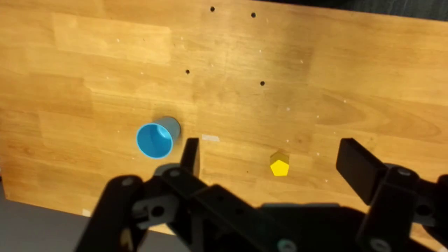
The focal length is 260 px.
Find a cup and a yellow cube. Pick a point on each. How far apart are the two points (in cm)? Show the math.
Cup: pixel (158, 134), depth: about 58.5 cm
Yellow cube: pixel (279, 158), depth: about 54.4 cm
Offset across the image: about 27.2 cm
Depth offset = 58.5 - 54.4 = 4.1 cm
Straight-line distance = sqrt(offset across the image^2 + depth offset^2) = sqrt(27.2^2 + 4.1^2) = 27.5 cm
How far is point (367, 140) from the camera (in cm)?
51.9
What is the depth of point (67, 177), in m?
0.698
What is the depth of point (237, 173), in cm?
60.4
